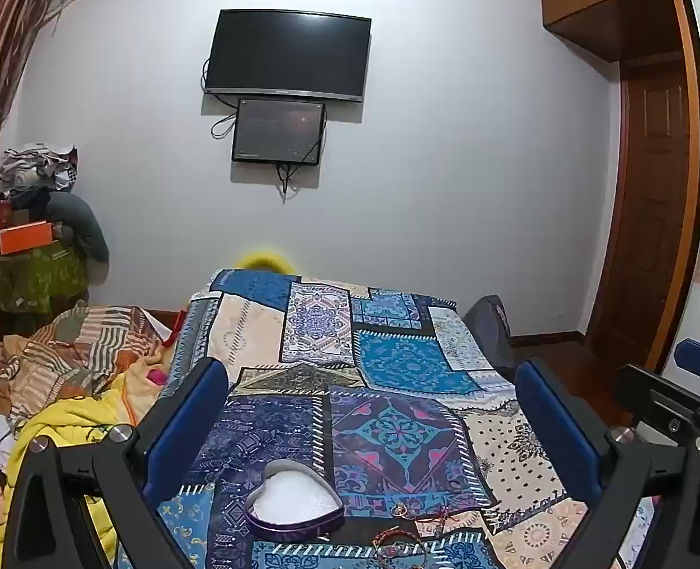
the patchwork cloth seen at (404,367) range from camera:
0.76 meters
camera depth of the open heart-shaped box seen at (295,507):
0.30 meters
which nearer the point at (391,23) or the point at (529,535):
the point at (529,535)
the point at (657,211) camera range:
1.33 meters
depth at the point at (237,156):
1.37 meters
depth of the point at (404,148):
1.53 meters
the point at (498,36) camera range:
1.38 meters
the point at (81,230) depth from viewpoint:
1.24 meters
